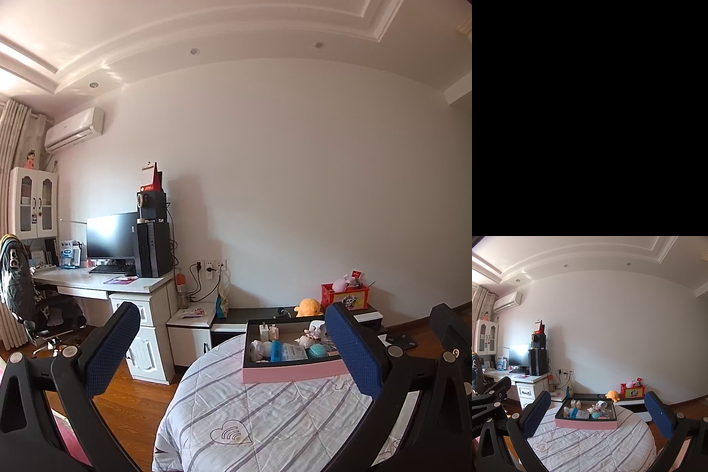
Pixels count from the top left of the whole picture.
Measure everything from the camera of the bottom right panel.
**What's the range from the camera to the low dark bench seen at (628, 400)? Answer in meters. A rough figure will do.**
It's roughly 1.4 m from the lens.

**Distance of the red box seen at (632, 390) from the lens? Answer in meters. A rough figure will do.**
Maybe 1.4 m.

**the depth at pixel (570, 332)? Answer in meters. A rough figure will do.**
Its depth is about 1.7 m.

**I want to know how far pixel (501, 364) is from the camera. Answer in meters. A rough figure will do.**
1.8 m.

